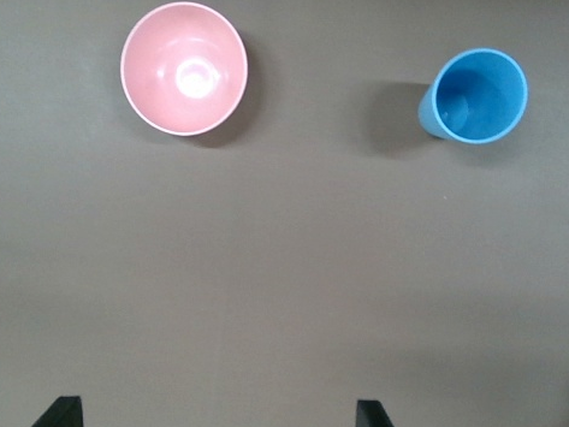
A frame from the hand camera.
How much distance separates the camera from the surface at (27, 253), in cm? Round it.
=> Roughly 57 centimeters
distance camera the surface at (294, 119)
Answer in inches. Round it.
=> Roughly 21 inches
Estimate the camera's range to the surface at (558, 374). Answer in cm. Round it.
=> Roughly 56 centimeters
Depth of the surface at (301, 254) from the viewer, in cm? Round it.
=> Roughly 56 centimeters
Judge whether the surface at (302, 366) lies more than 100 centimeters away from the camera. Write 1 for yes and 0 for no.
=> 0
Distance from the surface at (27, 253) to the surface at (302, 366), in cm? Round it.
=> Roughly 38 centimeters
